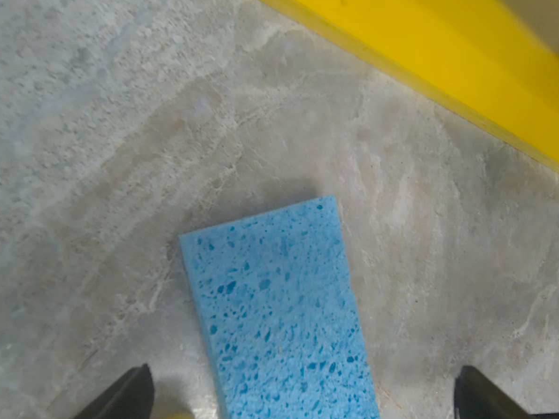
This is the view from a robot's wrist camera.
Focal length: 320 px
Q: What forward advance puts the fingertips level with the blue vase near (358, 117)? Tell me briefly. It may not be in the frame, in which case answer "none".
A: none
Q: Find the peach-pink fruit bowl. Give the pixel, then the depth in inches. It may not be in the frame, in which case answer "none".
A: none
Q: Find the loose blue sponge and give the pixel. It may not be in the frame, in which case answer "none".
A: (280, 329)
